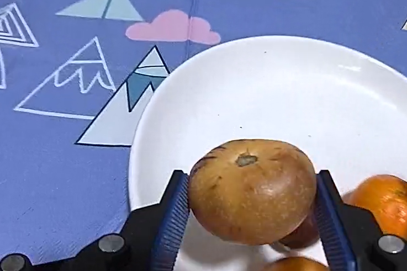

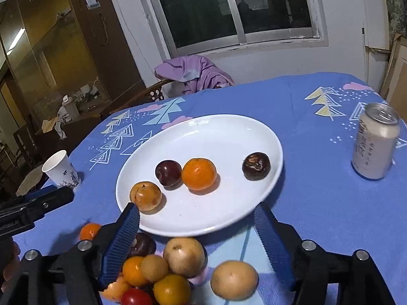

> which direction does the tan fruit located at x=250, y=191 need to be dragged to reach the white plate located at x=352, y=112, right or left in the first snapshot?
Right.
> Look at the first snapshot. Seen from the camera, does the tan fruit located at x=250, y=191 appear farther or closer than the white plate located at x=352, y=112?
Closer.
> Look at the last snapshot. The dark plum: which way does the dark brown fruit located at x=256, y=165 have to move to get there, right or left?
Left.
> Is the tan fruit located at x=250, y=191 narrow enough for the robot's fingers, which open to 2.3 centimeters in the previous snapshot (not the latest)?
No.
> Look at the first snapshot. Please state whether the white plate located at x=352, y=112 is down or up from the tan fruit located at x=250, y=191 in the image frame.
Up.
